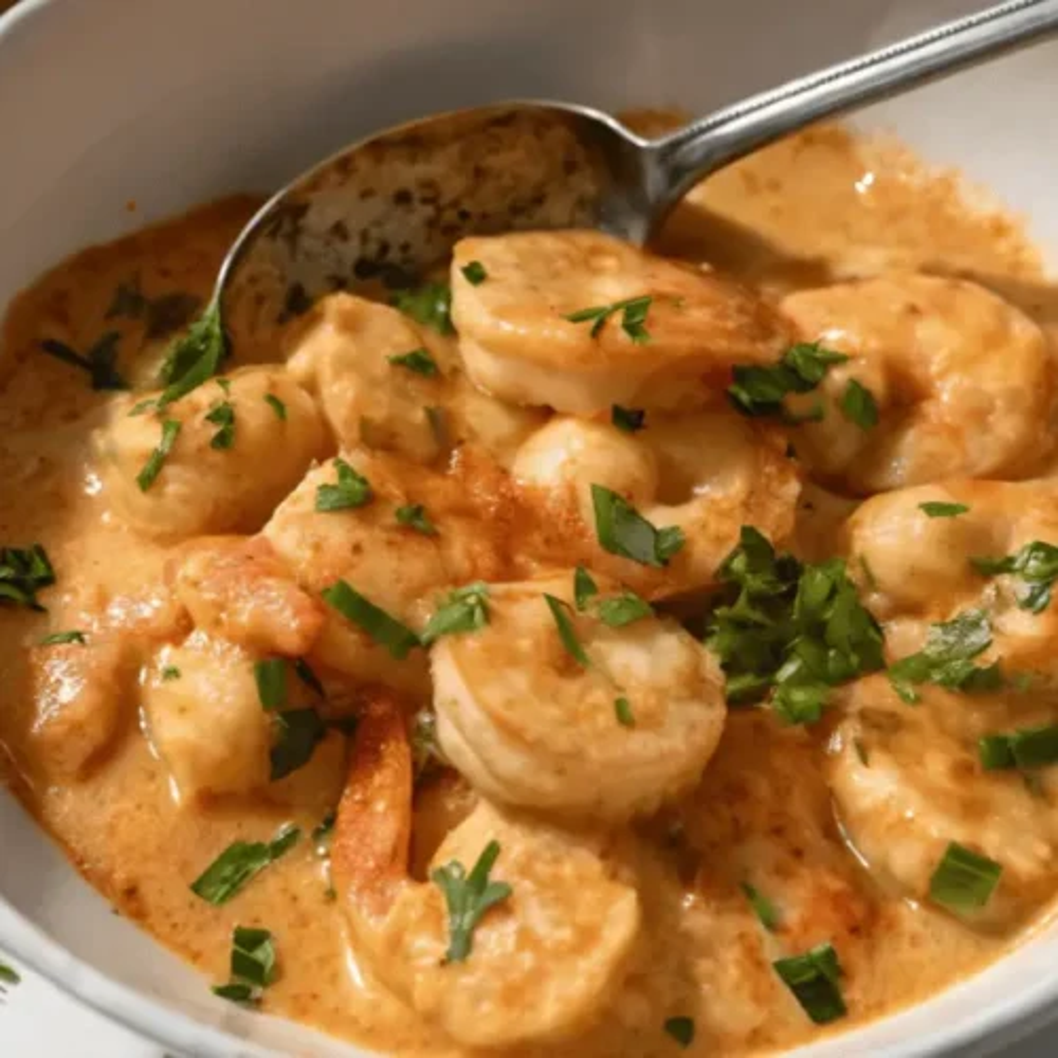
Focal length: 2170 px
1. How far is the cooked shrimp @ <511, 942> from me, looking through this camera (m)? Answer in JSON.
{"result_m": 0.292}
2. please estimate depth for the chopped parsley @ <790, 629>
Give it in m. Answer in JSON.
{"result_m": 0.333}
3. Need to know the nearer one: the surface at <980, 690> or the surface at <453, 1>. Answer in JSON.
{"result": "surface at <980, 690>"}
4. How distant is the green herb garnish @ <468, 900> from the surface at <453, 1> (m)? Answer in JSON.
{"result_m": 0.180}
